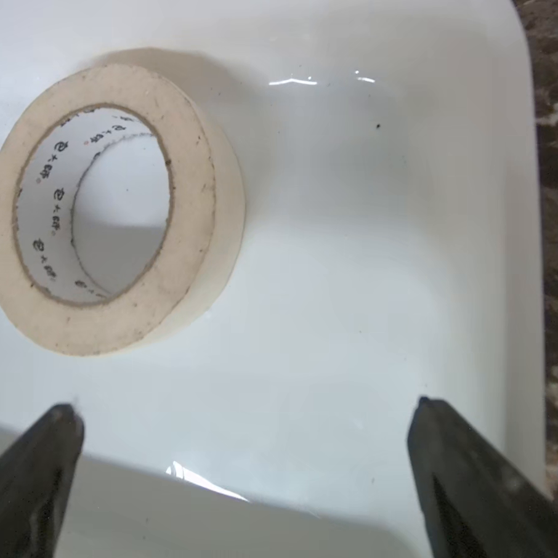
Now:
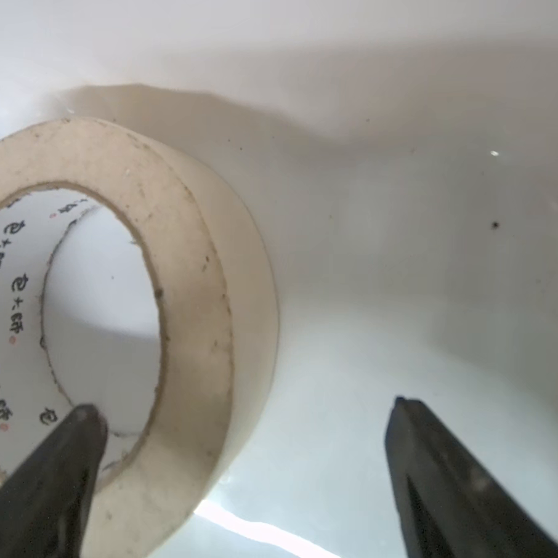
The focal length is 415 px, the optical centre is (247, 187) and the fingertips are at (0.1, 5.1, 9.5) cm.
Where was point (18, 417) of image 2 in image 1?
[60, 278]
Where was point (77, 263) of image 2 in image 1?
[100, 183]
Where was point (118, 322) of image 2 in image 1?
[130, 219]
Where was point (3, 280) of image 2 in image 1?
[49, 188]
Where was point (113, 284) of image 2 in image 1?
[127, 194]
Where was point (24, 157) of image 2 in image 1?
[74, 91]
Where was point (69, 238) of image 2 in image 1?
[94, 166]
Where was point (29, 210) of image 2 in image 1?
[74, 131]
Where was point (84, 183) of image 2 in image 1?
[117, 102]
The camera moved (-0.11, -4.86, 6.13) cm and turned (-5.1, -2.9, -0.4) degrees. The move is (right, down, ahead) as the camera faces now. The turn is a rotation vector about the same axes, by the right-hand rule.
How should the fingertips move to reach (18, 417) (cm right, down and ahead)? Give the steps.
In image 1: (60, 278)
Lens distortion: small
Without the rotation = (60, 278) rotated by (5.1, 2.9, 0.4) degrees = (87, 237)
Shift in y = 237 - 417 = -180 px
Pixels from centre = 237 - 187 = 50 px
Depth = (focal length * move down - pixels from centre * move ahead) / shift = (415 * (-4.86) - 50 * 6.13) / (-180) = (-2016.9 - 306.5) / (-180) = -2323.4 / (-180) = 12.9 cm
Right of the camera ~ -7.2 cm
Down from the camera ~ 6.7 cm
Offset = (right, down, depth) - fingertips = (-7.2, 6.7, 12.9) - (0.1, 5.1, 9.5) = (-7.3, 1.6, 3.4) cm
Is that point where the fingertips would close? no
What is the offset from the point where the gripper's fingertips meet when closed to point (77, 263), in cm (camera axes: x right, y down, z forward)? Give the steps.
In image 1: (100, 183)
Lens distortion: small
Without the rotation = (100, 183) rotated by (5.1, 2.9, 0.4) degrees = (123, 145)
Shift in y = 145 - 263 = -118 px
Pixels from centre = 145 - 187 = -42 px
Depth = (focal length * move down - pixels from centre * move ahead) / shift = (415 * (-4.86) - (-42) * 6.13) / (-118) = (-2016.9 - (-257.46)) / (-118) = -1759.44 / (-118) = 14.9 cm
Right of the camera = (x - centre x) * depth / focal length = (77 - 247) * 14.9 / 415 = -6.1 cm
Down from the camera = (y - centre y) * depth / focal length = (263 - 187) * 14.9 / 415 = 2.7 cm
Offset = (right, down, depth) - fingertips = (-6.1, 2.7, 14.9) - (0.1, 5.1, 9.5) = (-6.2, -2.4, 5.4) cm
Is that point where the fingertips would close? no
